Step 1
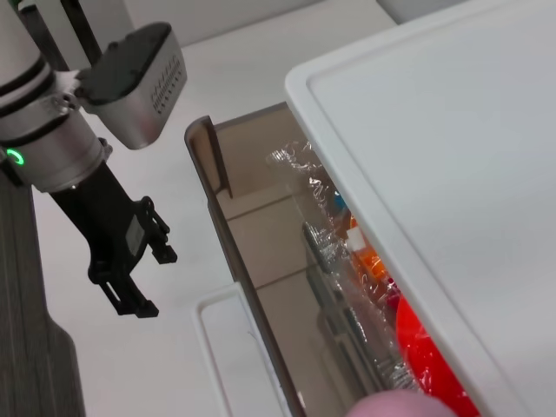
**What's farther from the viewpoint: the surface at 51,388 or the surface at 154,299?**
surface at 51,388

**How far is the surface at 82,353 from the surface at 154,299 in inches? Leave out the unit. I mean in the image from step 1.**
3.5

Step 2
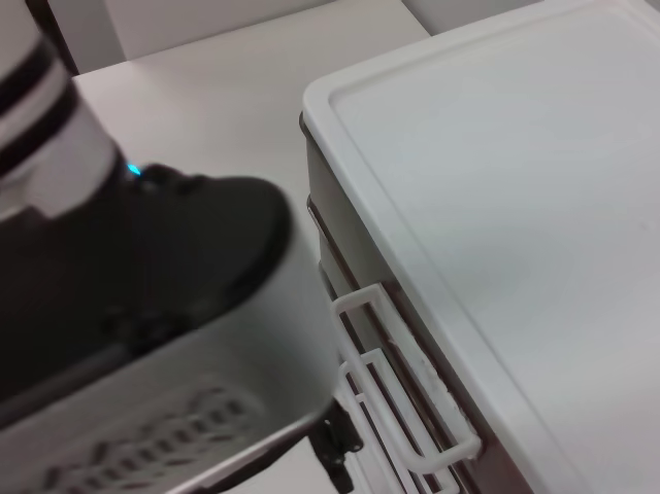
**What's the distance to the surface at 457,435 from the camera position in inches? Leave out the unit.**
11.3

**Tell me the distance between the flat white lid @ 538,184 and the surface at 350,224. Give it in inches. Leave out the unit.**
3.9

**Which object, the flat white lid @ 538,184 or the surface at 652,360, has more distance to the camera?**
flat white lid @ 538,184

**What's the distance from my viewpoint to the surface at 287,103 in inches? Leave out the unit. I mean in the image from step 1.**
14.0

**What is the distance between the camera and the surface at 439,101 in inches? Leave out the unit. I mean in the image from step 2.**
13.9

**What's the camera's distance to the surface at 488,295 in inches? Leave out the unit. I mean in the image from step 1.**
10.1

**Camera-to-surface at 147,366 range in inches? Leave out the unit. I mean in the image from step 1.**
21.6

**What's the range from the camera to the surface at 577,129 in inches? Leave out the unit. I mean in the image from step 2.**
13.4

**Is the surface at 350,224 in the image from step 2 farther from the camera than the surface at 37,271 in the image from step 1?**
no

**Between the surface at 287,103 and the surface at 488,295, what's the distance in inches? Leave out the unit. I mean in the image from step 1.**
6.8

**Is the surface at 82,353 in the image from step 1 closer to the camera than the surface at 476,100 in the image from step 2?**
no

